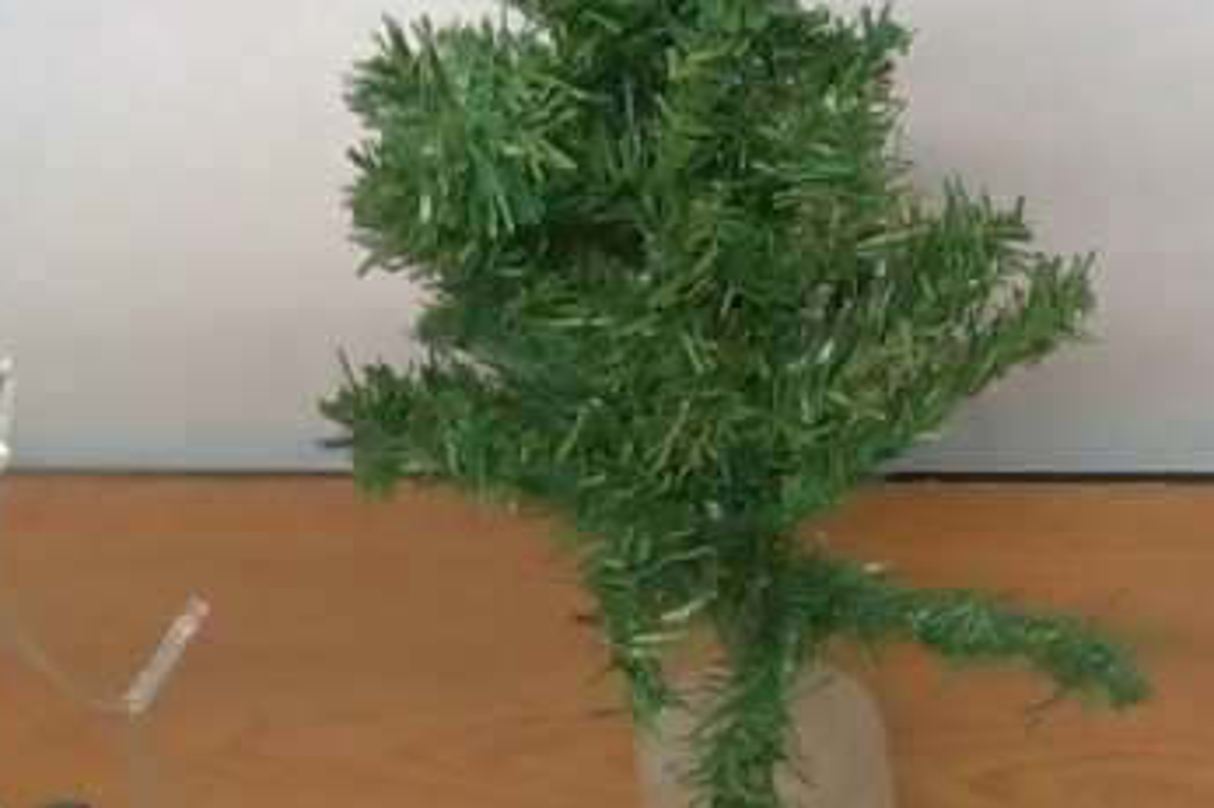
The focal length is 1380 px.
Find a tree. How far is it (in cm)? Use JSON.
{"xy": [704, 306], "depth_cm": 35.8}
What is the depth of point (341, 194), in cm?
72.0
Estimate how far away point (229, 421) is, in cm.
84.0
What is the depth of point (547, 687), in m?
0.632
